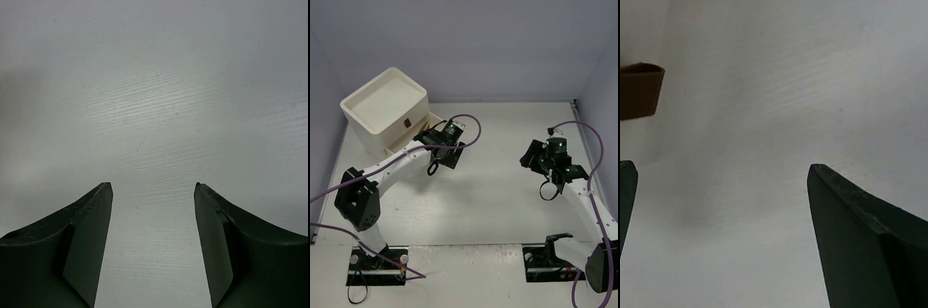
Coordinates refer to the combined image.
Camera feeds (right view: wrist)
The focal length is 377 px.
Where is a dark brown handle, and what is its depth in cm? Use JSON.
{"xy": [627, 93], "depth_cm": 14.3}
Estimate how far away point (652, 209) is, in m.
0.305
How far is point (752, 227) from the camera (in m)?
0.290
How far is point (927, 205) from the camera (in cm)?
25.5
